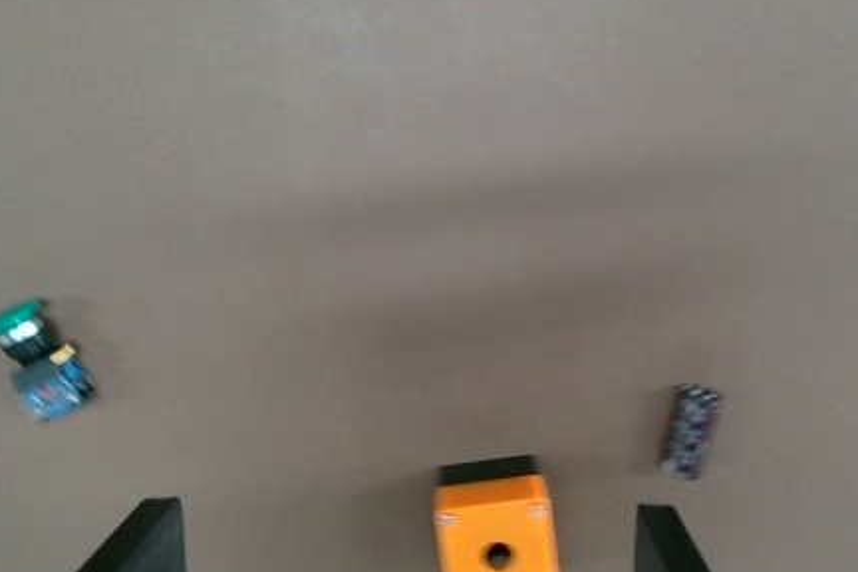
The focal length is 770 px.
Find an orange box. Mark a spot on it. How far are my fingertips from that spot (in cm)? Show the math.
Where the fingertips would meet: at (417, 523), depth ≈ 16.4 cm
Orange box: at (495, 523), depth ≈ 50.6 cm
Ahead = object depth − fingertip depth = 50.6 − 16.4 = 34.2 cm
Right of the fingertips ≈ 2.9 cm
Down from the fingertips ≈ 12.5 cm
Distance = √(ahead² + right² + down²) = √(34.2² + 2.9² + 12.5²) = 36.5 cm
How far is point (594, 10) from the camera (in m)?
0.504
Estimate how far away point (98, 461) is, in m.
0.555
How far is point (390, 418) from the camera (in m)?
0.556
